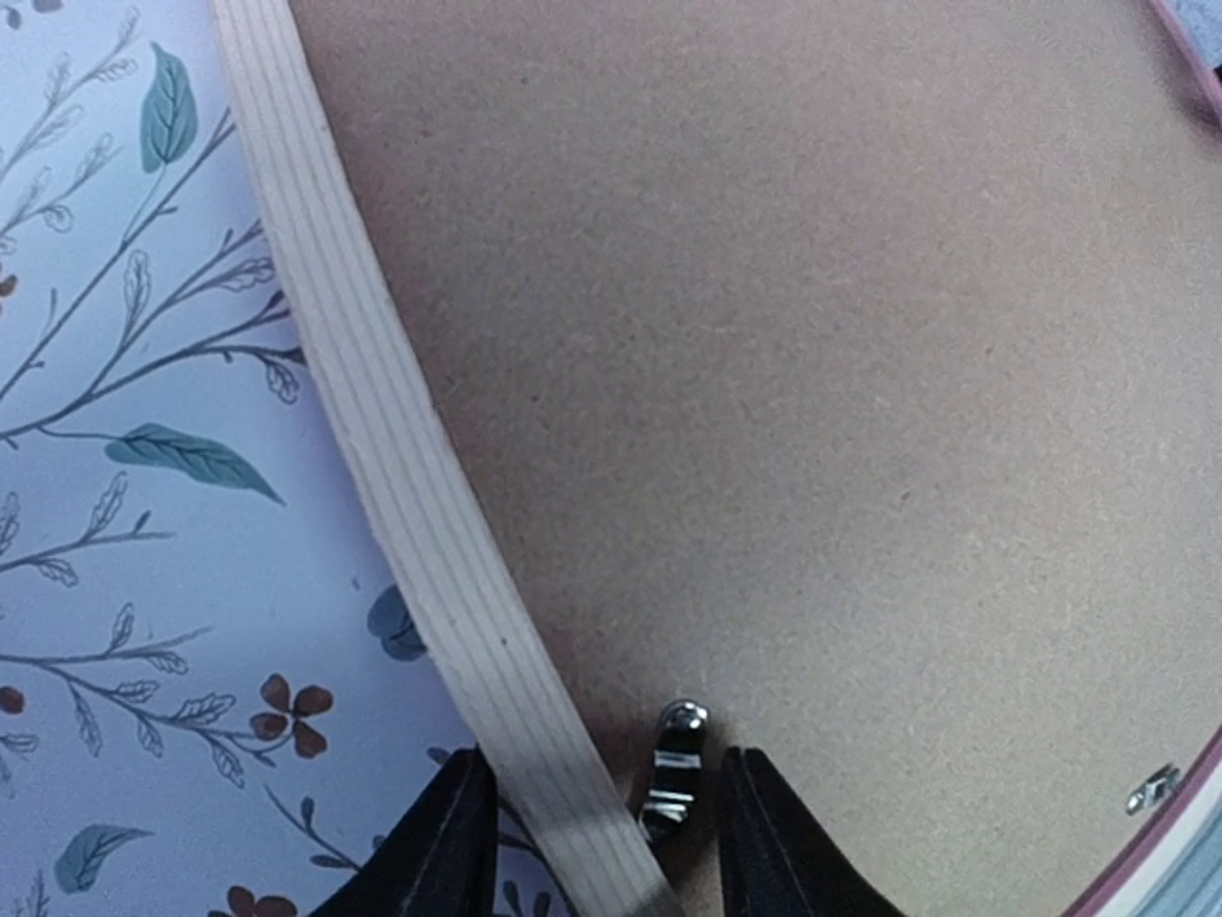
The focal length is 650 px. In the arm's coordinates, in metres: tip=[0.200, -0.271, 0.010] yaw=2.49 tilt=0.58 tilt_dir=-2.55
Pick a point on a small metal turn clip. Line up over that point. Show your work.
Small metal turn clip: at (684, 721)
Where the gripper would land: (607, 779)
Error right in the picture ≈ 0.013 m
Error up in the picture ≈ 0.010 m
Picture right, in the arm's axes = (cos(yaw), sin(yaw)) = (cos(2.49), sin(2.49)) = (-0.795, 0.606)
Picture up, in the arm's axes = (-sin(yaw), cos(yaw)) = (-0.606, -0.795)
Move = error right * picture right + error up * picture up = 0.013 * (-0.795, 0.606) + 0.010 * (-0.606, -0.795) = (-0.016, 0.000) m
Goal = tip + move = (0.200, -0.271) + (-0.016, 0.000) = (0.184, -0.271) m
Distance to move = sqrt((-0.016)^2 + 0.000^2) = 0.016 m
Lined up before moving (within 0.02 m)? 0.016 < 0.02, so yes
